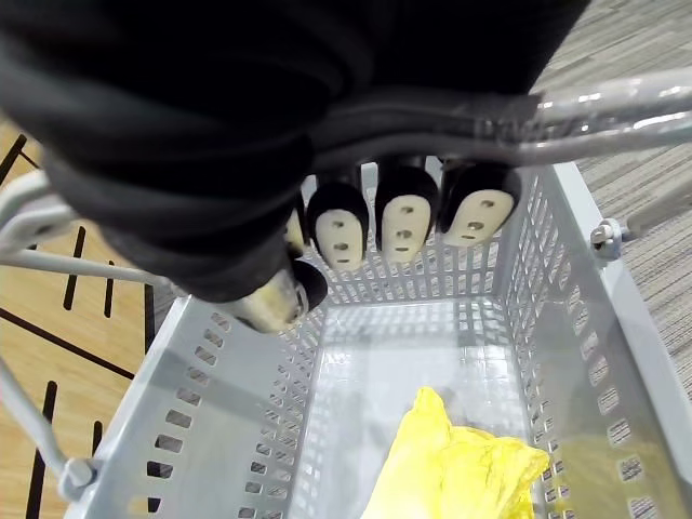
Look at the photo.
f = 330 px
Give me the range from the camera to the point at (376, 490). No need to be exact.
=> 25 cm
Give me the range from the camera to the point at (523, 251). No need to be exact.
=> 27 cm
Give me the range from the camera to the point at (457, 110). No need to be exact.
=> 7 cm
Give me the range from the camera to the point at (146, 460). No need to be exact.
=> 19 cm
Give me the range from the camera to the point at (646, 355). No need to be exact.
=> 13 cm
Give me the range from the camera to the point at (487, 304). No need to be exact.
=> 37 cm
